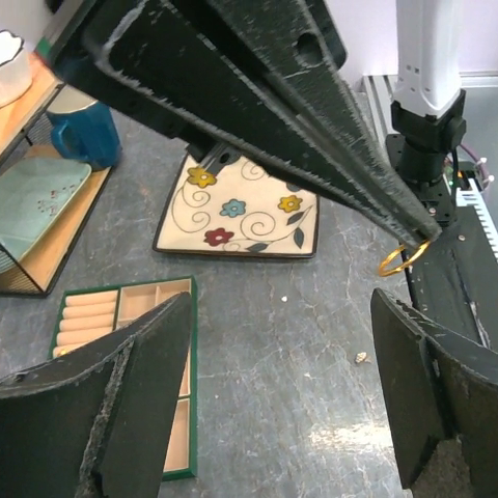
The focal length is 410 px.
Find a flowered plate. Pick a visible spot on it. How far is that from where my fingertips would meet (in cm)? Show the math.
Where the fingertips would meet: at (280, 301), depth ≈ 14.9 cm
Flowered plate: at (231, 210), depth ≈ 57.3 cm
Forward = object depth - fingertip depth = 57.3 - 14.9 = 42.4 cm
Right of the fingertips ≈ -7.3 cm
Down from the fingertips ≈ -7.5 cm
Straight-line distance = √(forward² + right² + down²) = √(42.4² + (-7.3)² + (-7.5)²) = 43.7 cm
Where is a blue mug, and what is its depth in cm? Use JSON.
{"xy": [84, 134], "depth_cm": 56.7}
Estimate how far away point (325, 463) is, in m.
0.374
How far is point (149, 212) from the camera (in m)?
0.591
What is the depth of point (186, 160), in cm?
63.1
